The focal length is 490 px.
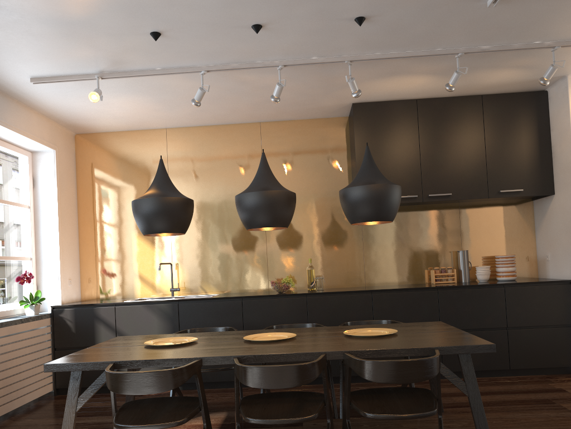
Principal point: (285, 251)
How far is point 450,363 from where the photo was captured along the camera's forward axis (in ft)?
15.4

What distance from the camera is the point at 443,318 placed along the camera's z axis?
471 centimetres

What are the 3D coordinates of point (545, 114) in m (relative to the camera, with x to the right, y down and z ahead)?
(2.60, -1.37, 4.95)

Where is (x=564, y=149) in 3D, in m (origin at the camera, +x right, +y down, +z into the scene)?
(2.66, -0.97, 4.71)

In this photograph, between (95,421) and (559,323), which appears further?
(559,323)

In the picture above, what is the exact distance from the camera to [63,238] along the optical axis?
17.2ft

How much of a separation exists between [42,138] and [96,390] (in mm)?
3151

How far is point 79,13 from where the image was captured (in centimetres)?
306

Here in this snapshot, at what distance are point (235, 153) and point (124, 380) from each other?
3.56m

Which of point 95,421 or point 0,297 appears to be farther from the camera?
point 0,297

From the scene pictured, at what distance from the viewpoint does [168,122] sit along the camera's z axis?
211 inches

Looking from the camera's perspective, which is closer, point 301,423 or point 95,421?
point 301,423

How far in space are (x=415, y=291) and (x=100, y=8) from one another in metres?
3.49

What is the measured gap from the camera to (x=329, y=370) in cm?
380

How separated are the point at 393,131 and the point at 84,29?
3.00 meters

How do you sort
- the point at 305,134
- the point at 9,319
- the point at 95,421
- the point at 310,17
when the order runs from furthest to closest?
the point at 305,134
the point at 9,319
the point at 95,421
the point at 310,17

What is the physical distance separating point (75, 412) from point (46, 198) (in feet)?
10.0

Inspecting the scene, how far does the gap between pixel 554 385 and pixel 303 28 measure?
362 centimetres

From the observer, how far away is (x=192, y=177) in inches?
219

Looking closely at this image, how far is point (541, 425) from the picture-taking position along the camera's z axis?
10.8 feet

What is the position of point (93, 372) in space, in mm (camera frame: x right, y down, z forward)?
(-1887, 1188, 4843)

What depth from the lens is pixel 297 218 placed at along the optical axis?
5.50 m

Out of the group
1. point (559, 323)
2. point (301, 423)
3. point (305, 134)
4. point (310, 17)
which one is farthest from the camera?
point (305, 134)
